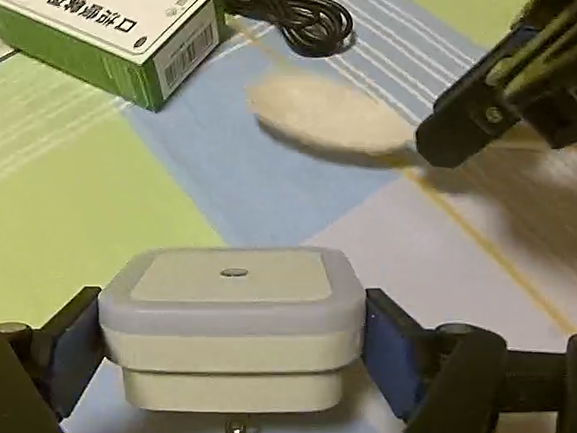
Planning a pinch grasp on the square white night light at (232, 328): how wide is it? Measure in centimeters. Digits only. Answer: 5.7
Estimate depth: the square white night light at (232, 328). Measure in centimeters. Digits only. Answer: 12.6
